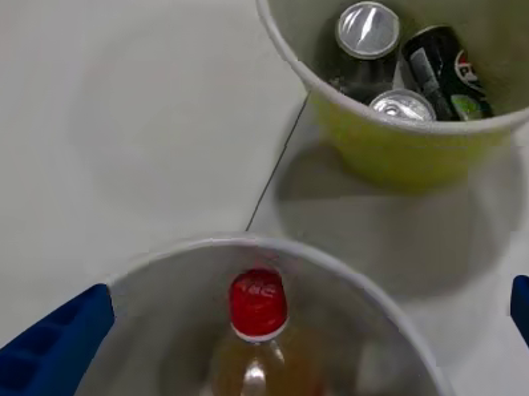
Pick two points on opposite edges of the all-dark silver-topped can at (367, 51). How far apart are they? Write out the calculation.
True size ≈ 4.5 cm
Edges: (340, 50), (396, 54)
Size in pixels = √((396 − 340)² + (54 − 50)²) = 56 px
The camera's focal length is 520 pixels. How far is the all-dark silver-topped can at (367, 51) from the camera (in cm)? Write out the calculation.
Depth = focal length × true size / size in pixels = 520 × 4.5 / 56 = 41.8 cm
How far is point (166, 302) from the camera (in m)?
0.30
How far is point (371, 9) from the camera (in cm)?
42.3
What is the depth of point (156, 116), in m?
0.53
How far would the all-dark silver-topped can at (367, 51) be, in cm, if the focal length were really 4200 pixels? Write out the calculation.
Depth = focal length × true size / size in pixels = 4200 × 4.5 / 56 = 337.5 cm
